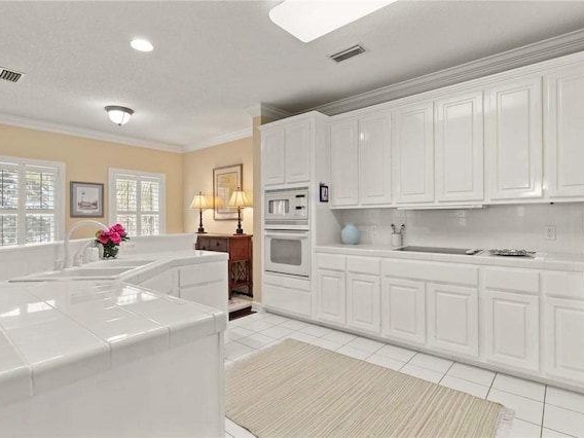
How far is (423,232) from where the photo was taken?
3.44m

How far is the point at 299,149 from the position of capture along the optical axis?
12.3ft

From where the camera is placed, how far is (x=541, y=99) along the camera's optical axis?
2529mm

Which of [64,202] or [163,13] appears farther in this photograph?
[64,202]

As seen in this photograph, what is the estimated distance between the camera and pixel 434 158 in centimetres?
304

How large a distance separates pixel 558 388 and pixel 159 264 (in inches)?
112

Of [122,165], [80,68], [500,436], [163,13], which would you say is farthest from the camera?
[122,165]

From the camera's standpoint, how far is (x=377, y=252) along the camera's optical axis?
313 cm

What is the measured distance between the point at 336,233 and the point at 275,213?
2.54ft

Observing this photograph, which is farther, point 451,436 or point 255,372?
point 255,372

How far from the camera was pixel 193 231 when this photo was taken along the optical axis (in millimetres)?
6270

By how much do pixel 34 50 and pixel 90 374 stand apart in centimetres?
321

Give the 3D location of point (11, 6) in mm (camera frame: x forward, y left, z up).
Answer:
(2223, 1860, 1410)

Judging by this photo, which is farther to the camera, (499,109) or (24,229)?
(24,229)

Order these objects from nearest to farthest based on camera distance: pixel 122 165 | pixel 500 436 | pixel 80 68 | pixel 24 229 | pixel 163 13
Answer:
1. pixel 500 436
2. pixel 163 13
3. pixel 80 68
4. pixel 24 229
5. pixel 122 165

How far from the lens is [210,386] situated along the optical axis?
93cm

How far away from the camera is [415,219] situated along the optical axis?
3.49m

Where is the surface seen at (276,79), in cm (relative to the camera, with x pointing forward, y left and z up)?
(342, 16, 142)

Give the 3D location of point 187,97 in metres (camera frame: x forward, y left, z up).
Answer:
(3.91, 1.22, 1.42)

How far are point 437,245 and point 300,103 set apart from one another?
7.54 feet

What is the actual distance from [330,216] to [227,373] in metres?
2.00

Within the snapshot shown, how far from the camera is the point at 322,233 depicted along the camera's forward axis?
3723 mm

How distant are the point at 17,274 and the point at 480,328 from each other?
3.09 metres
